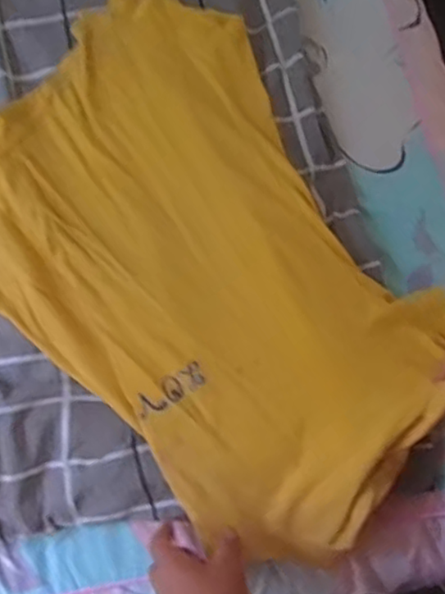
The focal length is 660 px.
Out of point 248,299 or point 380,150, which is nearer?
point 248,299

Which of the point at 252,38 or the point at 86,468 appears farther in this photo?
the point at 252,38

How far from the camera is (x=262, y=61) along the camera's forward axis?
704mm

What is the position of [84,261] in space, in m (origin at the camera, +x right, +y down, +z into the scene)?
(-0.130, -0.033, 0.622)

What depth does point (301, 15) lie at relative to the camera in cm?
73.0

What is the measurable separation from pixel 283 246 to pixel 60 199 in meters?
0.223

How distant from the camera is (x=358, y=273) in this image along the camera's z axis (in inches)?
24.01

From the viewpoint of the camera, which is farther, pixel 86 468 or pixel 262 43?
pixel 262 43

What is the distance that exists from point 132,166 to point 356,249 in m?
0.235

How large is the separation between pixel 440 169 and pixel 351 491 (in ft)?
1.117

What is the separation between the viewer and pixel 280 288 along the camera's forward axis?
596 millimetres

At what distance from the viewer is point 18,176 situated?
651 mm

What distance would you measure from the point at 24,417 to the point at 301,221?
0.311m

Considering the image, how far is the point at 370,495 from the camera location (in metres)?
0.549

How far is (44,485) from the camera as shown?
0.585 meters

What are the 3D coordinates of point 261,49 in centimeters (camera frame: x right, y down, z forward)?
(4.2, -26.2, 71.3)

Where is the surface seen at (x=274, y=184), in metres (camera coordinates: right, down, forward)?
(0.049, -0.107, 0.630)

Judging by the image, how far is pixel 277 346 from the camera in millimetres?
584

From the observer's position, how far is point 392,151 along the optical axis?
0.689 meters

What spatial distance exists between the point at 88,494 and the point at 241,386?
16.9 centimetres

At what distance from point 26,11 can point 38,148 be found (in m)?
0.169
